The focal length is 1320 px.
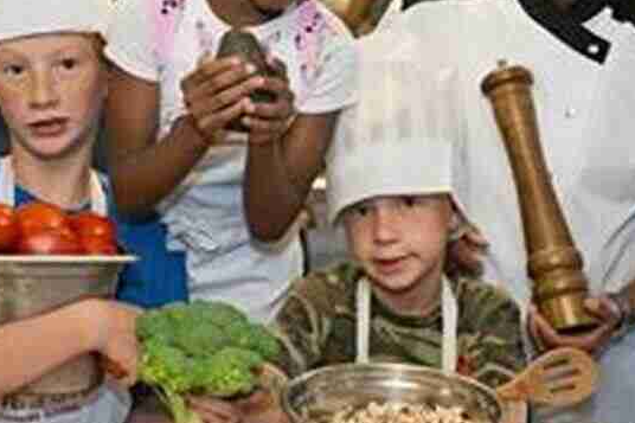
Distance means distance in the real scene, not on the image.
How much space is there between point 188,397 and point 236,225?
45cm

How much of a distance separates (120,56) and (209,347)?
465 mm

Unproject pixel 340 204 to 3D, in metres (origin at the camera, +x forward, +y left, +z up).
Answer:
(1.59, -0.03, 0.01)

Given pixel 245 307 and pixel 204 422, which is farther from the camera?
pixel 245 307

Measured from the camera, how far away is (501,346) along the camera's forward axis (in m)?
1.58

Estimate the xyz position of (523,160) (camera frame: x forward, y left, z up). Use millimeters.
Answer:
(1585, -245, 62)

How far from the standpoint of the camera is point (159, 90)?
1613 mm

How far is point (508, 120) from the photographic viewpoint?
5.29 feet

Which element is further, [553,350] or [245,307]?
[245,307]

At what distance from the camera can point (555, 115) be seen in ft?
5.90

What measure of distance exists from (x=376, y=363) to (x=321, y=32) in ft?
1.40

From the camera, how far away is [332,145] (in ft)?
5.28

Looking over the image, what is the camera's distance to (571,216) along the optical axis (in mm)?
1803

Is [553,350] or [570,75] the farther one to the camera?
[570,75]

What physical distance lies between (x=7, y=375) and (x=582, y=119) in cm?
85

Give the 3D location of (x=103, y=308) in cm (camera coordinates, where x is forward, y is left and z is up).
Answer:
(137, 22, -10)

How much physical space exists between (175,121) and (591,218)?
0.60 m

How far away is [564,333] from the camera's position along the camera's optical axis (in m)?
1.53

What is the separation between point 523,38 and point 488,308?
0.41 metres

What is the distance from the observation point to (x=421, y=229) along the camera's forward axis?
5.19ft

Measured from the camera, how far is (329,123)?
161 centimetres
